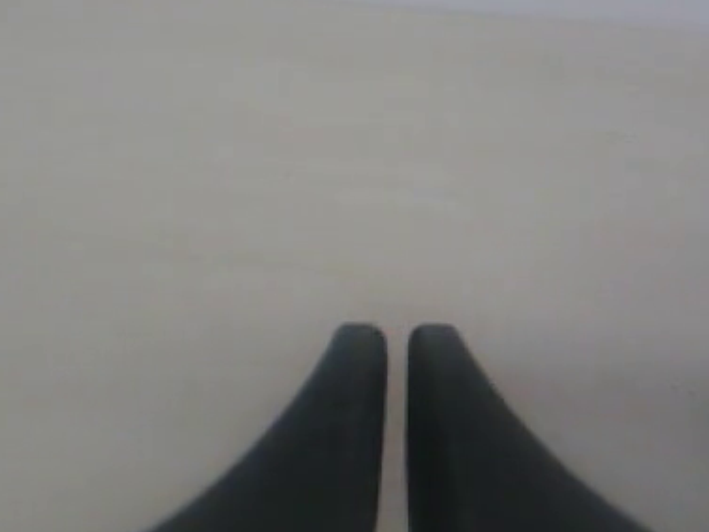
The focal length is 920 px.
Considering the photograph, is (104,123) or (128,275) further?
(104,123)

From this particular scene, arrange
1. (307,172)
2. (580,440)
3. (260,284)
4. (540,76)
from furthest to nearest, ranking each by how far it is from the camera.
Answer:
(540,76), (307,172), (260,284), (580,440)

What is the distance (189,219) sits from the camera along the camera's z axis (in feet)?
1.507

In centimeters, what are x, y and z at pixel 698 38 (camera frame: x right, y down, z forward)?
(25.1, -16.5, 65.2)

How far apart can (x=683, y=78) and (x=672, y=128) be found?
75 millimetres

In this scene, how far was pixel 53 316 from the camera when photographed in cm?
40.2

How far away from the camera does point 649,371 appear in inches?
15.27

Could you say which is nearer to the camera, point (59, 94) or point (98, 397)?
point (98, 397)

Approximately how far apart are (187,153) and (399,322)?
170 mm

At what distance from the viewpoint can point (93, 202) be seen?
0.467 metres

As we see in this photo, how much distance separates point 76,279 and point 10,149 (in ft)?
0.390

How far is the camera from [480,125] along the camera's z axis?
0.542 metres

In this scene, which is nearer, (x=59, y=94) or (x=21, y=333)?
(x=21, y=333)

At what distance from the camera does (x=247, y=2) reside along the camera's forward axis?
2.184 feet

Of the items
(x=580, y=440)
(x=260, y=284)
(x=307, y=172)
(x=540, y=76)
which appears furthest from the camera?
(x=540, y=76)

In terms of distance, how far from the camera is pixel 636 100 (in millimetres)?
573

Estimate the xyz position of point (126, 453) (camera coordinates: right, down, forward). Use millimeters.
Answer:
(-81, 67, 348)

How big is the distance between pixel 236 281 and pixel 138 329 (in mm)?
49

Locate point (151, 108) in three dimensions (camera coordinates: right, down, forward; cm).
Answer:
(-11.8, -9.2, 54.0)

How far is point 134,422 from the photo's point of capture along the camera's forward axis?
35.9cm

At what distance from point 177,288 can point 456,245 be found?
5.23 inches

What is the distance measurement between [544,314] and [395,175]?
4.94 inches

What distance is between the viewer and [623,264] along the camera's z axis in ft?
1.451
